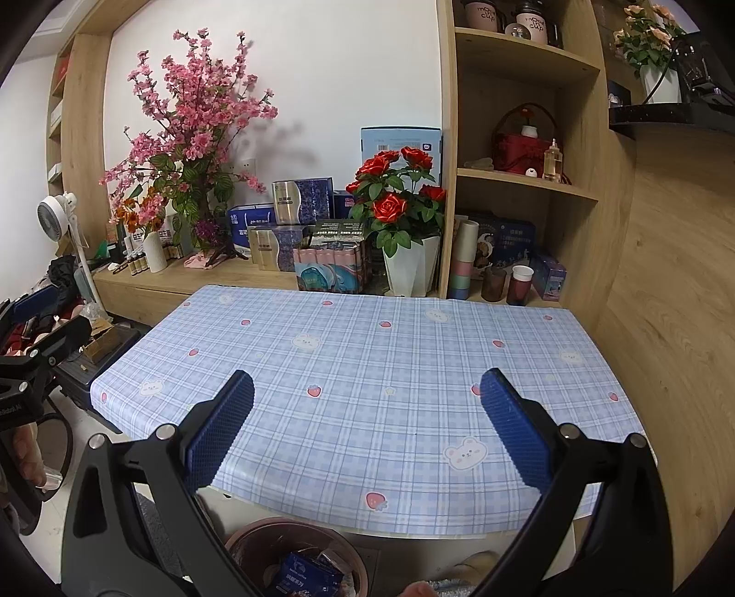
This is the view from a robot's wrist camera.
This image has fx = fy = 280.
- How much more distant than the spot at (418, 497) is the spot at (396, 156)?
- Approximately 15.7 inches
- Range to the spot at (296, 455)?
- Approximately 14.4 inches
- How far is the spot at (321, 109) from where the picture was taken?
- Approximately 35.8 inches
